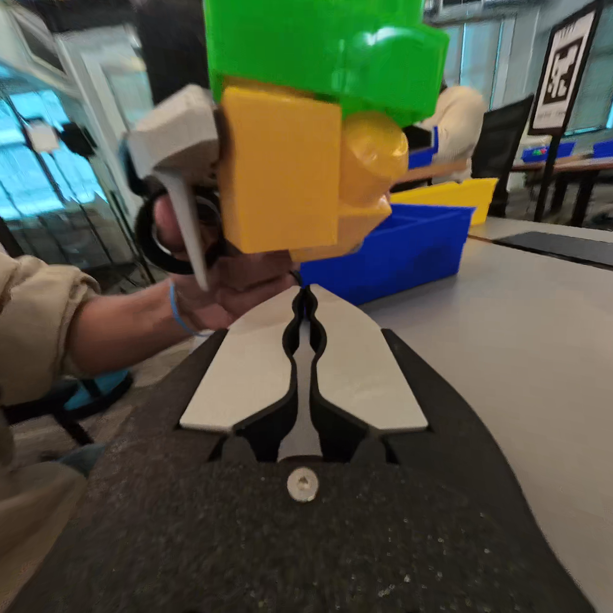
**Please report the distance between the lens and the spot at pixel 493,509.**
Roughly 49 mm.

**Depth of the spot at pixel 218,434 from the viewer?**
Roughly 62 mm.

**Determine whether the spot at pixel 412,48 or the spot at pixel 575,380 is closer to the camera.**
The spot at pixel 412,48.

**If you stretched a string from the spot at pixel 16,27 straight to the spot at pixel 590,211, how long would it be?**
Roughly 6624 mm.

